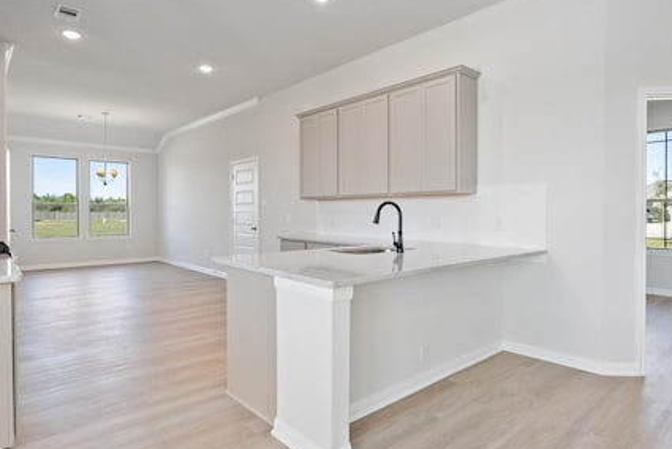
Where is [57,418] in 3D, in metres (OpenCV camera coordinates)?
(-1.60, 1.11, 2.41)

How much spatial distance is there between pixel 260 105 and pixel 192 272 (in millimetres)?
3512

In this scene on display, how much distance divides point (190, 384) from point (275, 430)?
92 cm

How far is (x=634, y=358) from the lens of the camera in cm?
316

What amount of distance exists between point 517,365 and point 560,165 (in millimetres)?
1553

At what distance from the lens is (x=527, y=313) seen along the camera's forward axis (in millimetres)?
3545

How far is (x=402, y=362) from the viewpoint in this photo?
277 cm

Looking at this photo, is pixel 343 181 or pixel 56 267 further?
pixel 56 267

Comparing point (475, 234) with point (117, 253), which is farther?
point (117, 253)

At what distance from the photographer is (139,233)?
9593 mm

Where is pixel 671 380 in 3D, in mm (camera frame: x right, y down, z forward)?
(2288, 1063, 3083)

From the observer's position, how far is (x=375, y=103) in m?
4.24

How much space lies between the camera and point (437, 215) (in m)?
4.08

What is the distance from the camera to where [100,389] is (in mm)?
2804

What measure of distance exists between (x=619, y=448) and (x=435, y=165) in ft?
7.47

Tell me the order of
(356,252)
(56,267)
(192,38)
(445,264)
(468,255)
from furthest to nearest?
(56,267)
(192,38)
(356,252)
(468,255)
(445,264)

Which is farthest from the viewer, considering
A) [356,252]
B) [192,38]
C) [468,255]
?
[192,38]

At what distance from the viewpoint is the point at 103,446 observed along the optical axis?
2145 millimetres

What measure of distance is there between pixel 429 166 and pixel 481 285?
3.58 ft

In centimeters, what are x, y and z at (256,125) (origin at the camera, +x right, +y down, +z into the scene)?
(-123, -153, 653)

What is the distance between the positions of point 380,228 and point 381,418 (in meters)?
2.45

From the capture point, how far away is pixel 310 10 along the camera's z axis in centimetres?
362

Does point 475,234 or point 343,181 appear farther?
point 343,181
